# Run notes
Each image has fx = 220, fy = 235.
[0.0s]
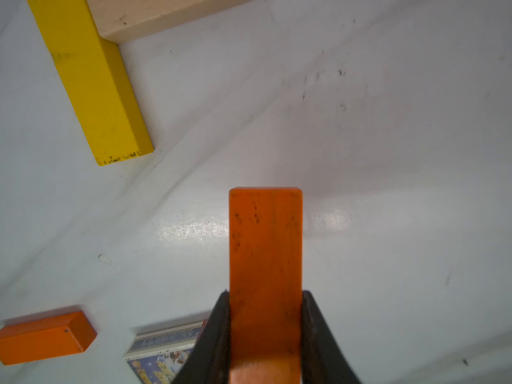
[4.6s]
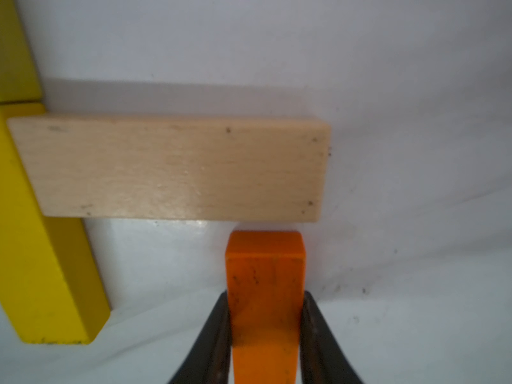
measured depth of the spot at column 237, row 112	69 millimetres
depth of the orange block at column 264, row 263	71 millimetres
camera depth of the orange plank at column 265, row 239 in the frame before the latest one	82 millimetres
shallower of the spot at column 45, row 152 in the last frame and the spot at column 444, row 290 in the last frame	the spot at column 45, row 152 in the last frame
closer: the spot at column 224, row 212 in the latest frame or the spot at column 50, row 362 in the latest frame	the spot at column 224, row 212 in the latest frame
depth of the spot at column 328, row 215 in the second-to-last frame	141 millimetres
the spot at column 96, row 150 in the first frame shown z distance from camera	127 millimetres
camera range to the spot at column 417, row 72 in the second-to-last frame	110 millimetres
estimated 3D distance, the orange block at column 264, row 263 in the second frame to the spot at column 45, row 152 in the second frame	70 millimetres
